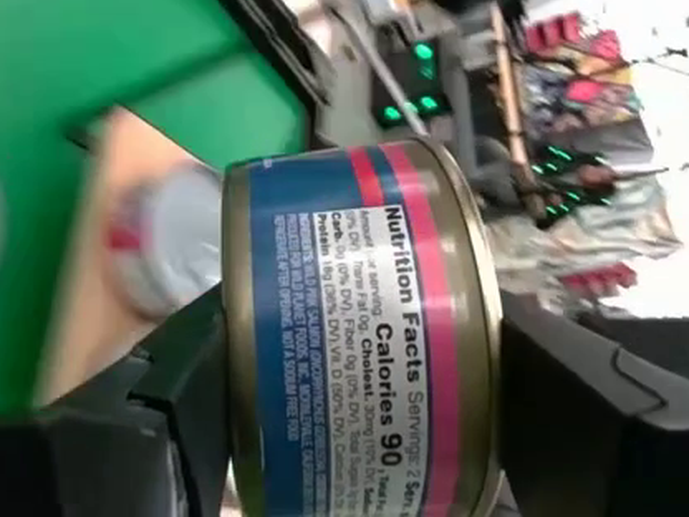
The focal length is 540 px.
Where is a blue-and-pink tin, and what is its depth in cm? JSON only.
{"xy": [365, 337], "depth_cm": 8.5}
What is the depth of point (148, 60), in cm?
39.0
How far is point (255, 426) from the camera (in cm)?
8.5
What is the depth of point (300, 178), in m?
0.101
